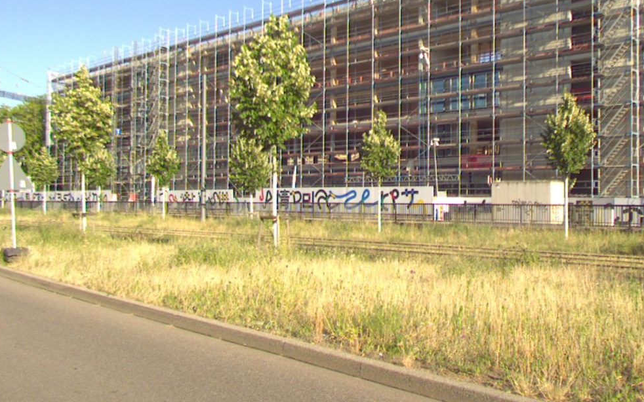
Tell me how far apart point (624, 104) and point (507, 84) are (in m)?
9.39

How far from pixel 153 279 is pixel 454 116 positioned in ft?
151

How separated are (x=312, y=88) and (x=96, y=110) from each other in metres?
10.5

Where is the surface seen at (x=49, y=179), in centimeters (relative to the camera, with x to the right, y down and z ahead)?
(-2474, -195, 6157)

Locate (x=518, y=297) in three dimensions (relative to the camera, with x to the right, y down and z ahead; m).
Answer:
(2.66, 1.27, 8.69)

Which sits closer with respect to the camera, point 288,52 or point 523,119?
point 288,52

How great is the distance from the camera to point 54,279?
10.9 metres

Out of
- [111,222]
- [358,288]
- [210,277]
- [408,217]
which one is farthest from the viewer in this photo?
[408,217]

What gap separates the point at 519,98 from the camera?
1948 inches

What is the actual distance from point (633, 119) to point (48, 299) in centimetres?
4238

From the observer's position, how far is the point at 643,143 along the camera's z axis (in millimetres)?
42885

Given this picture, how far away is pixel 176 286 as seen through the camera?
32.0 ft

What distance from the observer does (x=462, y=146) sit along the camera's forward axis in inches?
2018

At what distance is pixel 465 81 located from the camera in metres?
51.9

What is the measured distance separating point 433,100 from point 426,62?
216 inches

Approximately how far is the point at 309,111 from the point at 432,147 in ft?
112

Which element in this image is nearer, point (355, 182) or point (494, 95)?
point (494, 95)

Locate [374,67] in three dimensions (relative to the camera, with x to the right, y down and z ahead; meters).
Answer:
(5.03, -12.11, 60.29)

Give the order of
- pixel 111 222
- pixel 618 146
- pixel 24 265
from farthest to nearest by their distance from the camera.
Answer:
pixel 111 222 > pixel 618 146 > pixel 24 265

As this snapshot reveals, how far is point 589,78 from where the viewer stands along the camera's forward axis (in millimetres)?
49570

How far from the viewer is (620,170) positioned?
1728 inches

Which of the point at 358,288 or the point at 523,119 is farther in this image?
the point at 523,119

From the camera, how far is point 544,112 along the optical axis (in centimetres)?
4798
